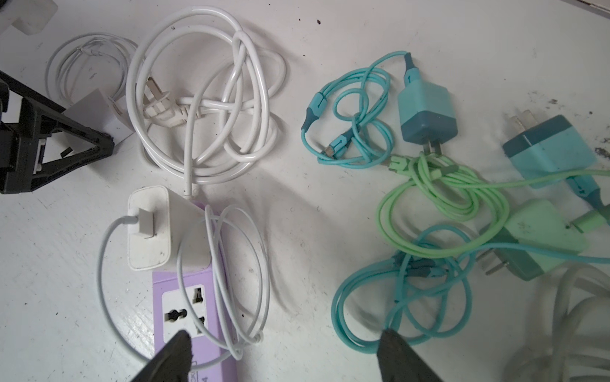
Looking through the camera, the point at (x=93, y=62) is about 28.8 centimetres away.
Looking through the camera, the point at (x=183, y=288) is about 13.3 centimetres away.
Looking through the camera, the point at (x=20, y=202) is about 23.7 centimetres away.
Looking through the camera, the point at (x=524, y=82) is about 26.6 centimetres away.
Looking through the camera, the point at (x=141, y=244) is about 13.5 centimetres away.
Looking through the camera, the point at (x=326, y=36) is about 28.9 centimetres away.
